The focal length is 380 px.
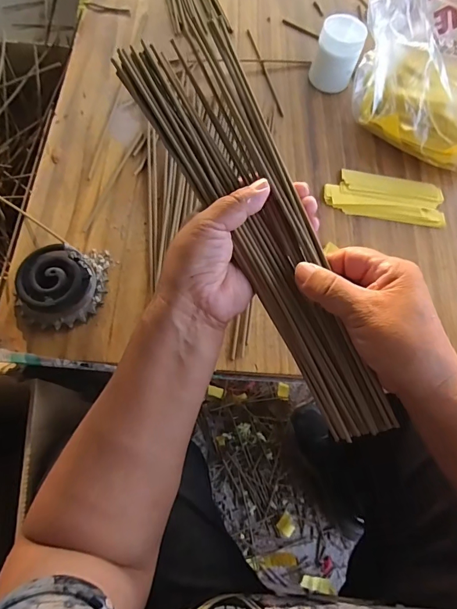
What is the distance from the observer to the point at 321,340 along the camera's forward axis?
0.880ft

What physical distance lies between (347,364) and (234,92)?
207 millimetres

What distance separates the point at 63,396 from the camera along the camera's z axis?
0.410 m

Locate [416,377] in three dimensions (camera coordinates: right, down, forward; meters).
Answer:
(0.111, 0.043, 0.228)

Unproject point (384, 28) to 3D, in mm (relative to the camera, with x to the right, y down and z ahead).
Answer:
(186, -330, 459)

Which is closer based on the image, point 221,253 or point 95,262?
point 221,253

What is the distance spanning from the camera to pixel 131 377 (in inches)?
10.19

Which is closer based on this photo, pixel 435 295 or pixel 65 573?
pixel 65 573

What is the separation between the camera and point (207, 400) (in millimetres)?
777

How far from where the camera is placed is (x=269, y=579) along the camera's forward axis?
2.230 ft

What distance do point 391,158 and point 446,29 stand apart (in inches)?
8.70

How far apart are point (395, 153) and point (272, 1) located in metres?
0.311

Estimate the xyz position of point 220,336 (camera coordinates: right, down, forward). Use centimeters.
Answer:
(-0.6, 2.3, 27.9)

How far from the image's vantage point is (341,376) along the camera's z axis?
0.875 ft

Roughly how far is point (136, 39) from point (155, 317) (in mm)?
458

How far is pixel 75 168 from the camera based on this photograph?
440 mm

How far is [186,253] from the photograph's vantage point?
0.827 ft

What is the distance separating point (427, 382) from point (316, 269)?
0.313ft

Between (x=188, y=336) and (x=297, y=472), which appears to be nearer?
(x=188, y=336)

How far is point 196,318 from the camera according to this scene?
0.261 m

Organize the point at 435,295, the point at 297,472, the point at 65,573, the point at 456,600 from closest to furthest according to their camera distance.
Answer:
the point at 65,573, the point at 456,600, the point at 435,295, the point at 297,472

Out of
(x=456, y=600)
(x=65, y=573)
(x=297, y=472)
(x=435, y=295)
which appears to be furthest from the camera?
(x=297, y=472)

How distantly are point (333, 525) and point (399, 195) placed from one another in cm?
59.3
